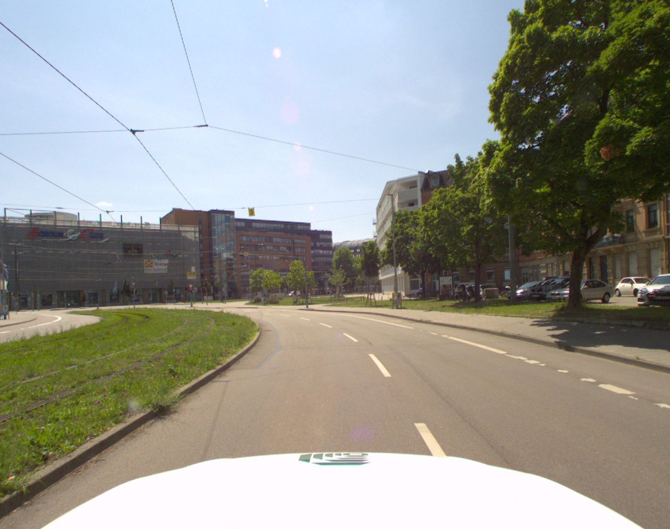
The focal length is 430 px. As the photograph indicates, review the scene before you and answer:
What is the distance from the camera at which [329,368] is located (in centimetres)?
853

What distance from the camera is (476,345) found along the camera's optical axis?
12.1m

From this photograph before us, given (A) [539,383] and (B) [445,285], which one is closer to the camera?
(A) [539,383]

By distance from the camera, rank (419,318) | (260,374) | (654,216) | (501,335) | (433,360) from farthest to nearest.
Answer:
(654,216) > (419,318) > (501,335) > (433,360) > (260,374)

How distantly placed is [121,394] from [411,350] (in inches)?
302

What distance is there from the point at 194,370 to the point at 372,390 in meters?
3.35

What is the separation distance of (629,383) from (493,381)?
2.12 m

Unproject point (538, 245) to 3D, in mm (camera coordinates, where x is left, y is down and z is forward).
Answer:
(-8672, -780, 18405)

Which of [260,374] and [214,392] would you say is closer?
[214,392]

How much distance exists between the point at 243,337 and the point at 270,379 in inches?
237

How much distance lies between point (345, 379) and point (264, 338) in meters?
8.17

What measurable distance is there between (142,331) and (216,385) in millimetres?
11830

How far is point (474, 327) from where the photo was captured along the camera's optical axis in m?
16.8

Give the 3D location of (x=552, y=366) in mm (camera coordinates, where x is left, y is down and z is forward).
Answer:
(-4368, 2034, 8519)

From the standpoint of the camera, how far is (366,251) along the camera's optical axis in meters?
40.2

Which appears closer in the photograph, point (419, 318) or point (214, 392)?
point (214, 392)

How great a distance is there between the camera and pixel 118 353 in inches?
398

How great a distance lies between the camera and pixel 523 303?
2527 cm

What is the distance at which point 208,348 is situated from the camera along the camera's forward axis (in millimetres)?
10127

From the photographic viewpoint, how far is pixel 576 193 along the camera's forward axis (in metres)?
14.2

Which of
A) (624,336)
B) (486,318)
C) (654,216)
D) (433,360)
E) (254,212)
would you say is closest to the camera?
(433,360)

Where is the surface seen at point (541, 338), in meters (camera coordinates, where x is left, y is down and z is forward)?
(-6.05, 2.17, 12.54)

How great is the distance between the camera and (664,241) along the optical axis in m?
33.8
